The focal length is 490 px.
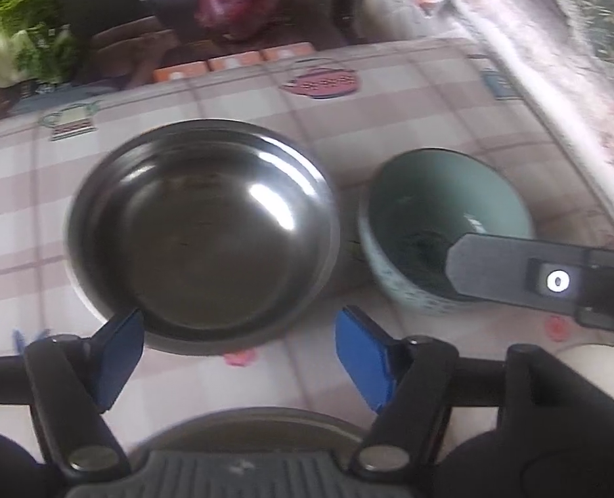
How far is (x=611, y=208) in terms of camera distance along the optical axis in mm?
397

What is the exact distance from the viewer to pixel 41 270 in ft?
0.98

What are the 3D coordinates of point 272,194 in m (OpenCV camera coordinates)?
(-0.023, -0.037, 0.330)

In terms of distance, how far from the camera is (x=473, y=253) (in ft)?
0.57

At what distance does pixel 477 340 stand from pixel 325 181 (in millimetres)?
145

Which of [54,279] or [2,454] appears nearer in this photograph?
[2,454]

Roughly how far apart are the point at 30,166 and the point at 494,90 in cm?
44.0

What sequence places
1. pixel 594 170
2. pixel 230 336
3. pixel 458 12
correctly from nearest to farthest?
pixel 230 336 < pixel 594 170 < pixel 458 12

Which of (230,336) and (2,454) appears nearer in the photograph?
(2,454)

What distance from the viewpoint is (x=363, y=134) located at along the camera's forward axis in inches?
15.58

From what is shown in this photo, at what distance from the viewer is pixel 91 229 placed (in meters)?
0.27

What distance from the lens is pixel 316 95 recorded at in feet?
1.37

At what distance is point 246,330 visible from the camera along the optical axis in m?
0.27

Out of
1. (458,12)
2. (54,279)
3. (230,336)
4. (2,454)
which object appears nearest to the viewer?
(2,454)

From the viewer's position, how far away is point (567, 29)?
1.443ft

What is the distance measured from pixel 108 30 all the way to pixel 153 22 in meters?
0.06

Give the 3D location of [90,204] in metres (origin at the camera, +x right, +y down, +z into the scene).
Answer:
(-0.132, -0.026, 0.278)

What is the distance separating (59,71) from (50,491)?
52.4cm

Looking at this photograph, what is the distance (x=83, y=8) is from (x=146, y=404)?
549 millimetres

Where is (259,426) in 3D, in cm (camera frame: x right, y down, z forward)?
(-2.1, 8.8, 22.9)

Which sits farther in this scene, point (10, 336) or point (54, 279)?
point (54, 279)

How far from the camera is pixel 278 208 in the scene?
0.33 m

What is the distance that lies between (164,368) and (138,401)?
26 millimetres
